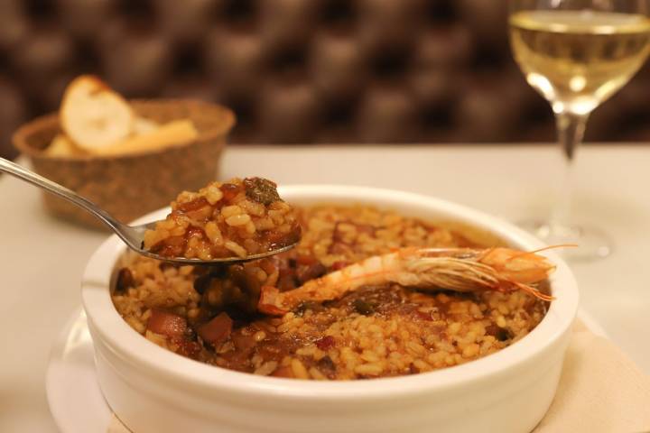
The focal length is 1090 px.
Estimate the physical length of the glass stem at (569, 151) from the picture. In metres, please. 0.065 metres
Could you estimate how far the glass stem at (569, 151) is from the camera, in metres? 0.616 metres
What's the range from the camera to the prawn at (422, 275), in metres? 0.460 metres
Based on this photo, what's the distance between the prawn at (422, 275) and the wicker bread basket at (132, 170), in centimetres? 19.7 centimetres
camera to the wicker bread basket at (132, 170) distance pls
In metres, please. 0.583 metres
